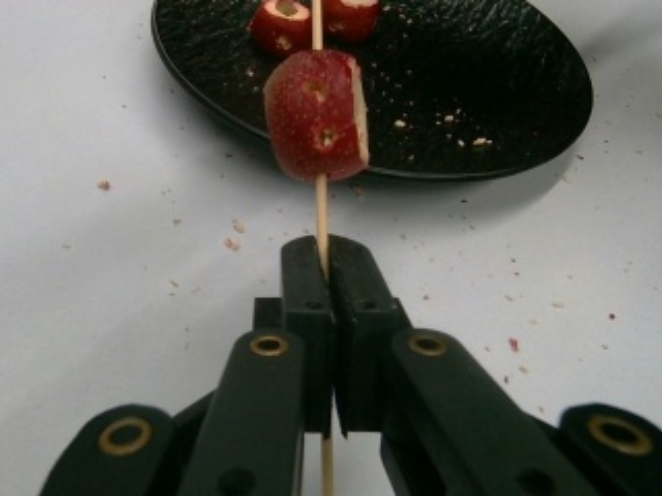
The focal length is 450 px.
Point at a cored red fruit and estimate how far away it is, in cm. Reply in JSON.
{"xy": [313, 96], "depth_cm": 8.3}
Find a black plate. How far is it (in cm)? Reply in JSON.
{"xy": [474, 77], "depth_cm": 22.3}
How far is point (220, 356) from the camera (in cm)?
13.5
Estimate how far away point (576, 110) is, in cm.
19.5
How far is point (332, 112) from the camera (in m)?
0.085
